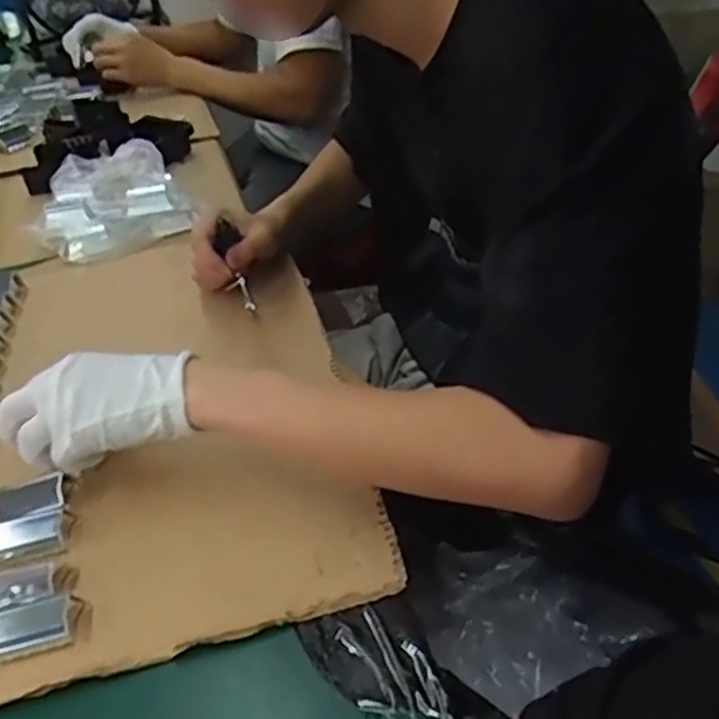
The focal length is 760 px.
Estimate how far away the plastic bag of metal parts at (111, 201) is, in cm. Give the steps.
Edges: (31, 231), (187, 193)
Real size ≈ 18.6 cm
Size in pixels = sqrt((187 - 31)^2 + (231 - 193)^2) = 161 px
Depth = focal length * real size / size in pixels = 760 * 18.6 / 161 = 87.8 cm
